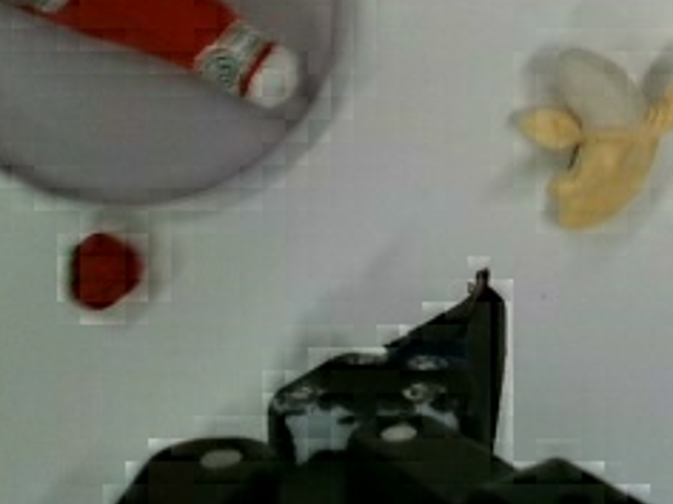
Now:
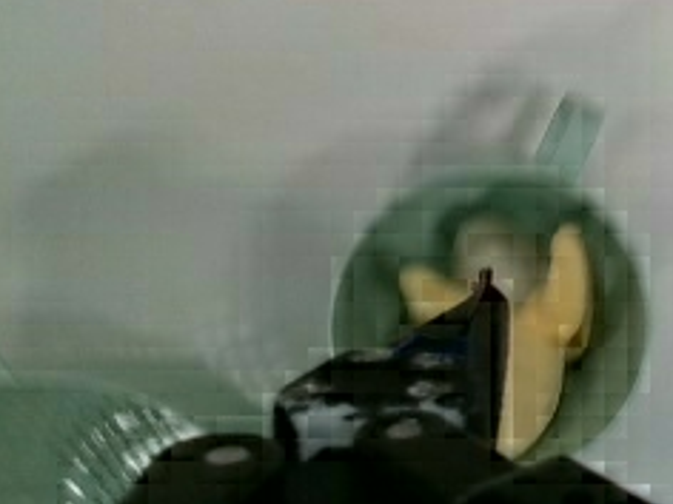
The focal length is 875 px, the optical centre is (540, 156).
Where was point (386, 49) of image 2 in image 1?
out of view
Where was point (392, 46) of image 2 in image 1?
out of view
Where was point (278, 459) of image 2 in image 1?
on the gripper
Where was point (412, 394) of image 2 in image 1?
on the gripper
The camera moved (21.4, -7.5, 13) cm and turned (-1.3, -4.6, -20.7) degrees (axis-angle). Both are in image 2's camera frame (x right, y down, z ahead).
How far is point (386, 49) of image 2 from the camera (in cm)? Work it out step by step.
Match in image 1: out of view, so can't triangulate
Depth by eye ~ 39.8 cm
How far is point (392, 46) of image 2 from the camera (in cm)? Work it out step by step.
Match in image 1: out of view, so can't triangulate
Depth by eye ~ 39.8 cm
